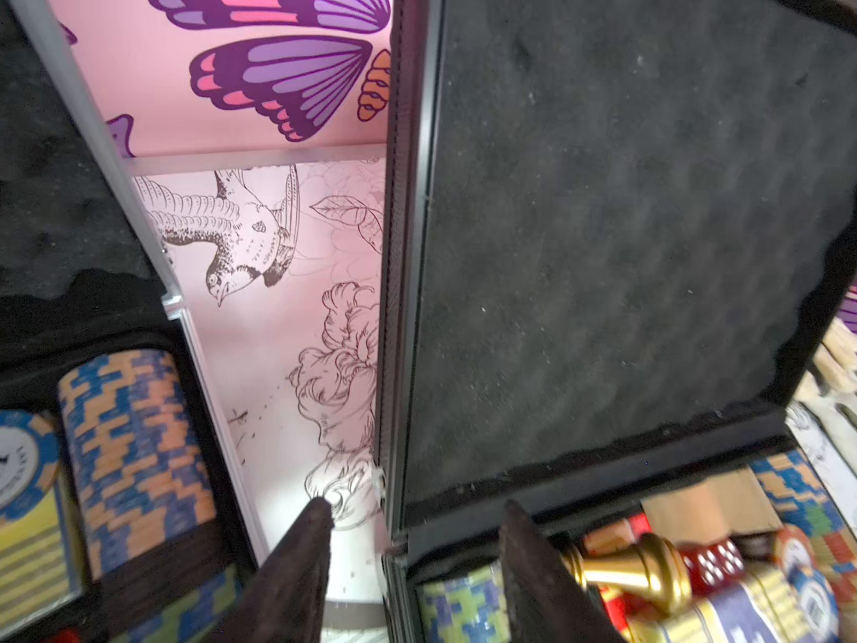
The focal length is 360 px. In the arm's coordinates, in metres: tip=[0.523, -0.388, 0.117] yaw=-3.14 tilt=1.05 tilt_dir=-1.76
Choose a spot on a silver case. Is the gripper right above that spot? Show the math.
Silver case: at (4, 195)
Where the gripper would land: (355, 533)
Error right in the image ≈ -0.126 m
Error up in the image ≈ 0.076 m
Image right, in the arm's axes = (cos(yaw), sin(yaw)) = (cos(-3.14), sin(-3.14)) = (-1.000, -0.002)
Image up, in the arm's axes = (-sin(yaw), cos(yaw)) = (0.002, -1.000)
Move = error right · image right + error up · image up = -0.126 · (-1.000, -0.002) + 0.076 · (0.002, -1.000) = (0.126, -0.076) m
Target = tip + move = (0.523, -0.388) + (0.126, -0.076) = (0.649, -0.464) m
Distance to move = √(0.126² + (-0.076)²) = 0.147 m
Lined up (within 0.02 m)? 0.147 ≥ 0.02, so no
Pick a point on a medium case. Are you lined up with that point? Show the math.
Medium case: at (644, 251)
Where the gripper would land: (355, 533)
Error right in the image ≈ 0.090 m
Error up in the image ≈ 0.092 m
Image right, in the arm's axes = (cos(yaw), sin(yaw)) = (cos(-3.14), sin(-3.14)) = (-1.000, -0.002)
Image up, in the arm's axes = (-sin(yaw), cos(yaw)) = (0.002, -1.000)
Move = error right · image right + error up · image up = 0.090 · (-1.000, -0.002) + 0.092 · (0.002, -1.000) = (-0.090, -0.092) m
Target = tip + move = (0.523, -0.388) + (-0.090, -0.092) = (0.433, -0.480) m
Distance to move = √((-0.090)² + (-0.092)²) = 0.129 m
Lined up (within 0.02 m)? 0.129 ≥ 0.02, so no
